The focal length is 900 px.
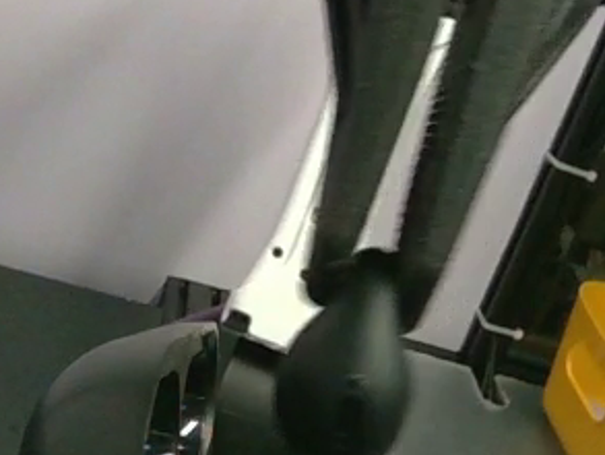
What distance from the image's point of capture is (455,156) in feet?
0.309

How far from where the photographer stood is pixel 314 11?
0.696 metres

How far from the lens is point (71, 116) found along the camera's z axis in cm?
71.3

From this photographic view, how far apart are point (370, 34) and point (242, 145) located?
64.7 cm

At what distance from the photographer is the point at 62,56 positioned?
0.694 metres

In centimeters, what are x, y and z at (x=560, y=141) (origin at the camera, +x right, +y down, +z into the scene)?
(21.7, -7.4, 76.0)

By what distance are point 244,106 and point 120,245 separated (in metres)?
0.161

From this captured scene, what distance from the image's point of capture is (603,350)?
0.698 metres

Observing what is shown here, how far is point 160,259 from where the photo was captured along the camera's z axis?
2.538 feet

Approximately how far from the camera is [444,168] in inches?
3.74

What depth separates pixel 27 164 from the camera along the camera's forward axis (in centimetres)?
72.7

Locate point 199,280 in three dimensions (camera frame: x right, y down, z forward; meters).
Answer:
(-0.090, 0.044, 0.785)

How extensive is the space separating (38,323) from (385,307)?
61.9 centimetres

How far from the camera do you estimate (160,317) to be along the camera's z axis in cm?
74.1

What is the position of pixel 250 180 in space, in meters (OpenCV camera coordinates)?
(-0.044, -0.040, 0.752)
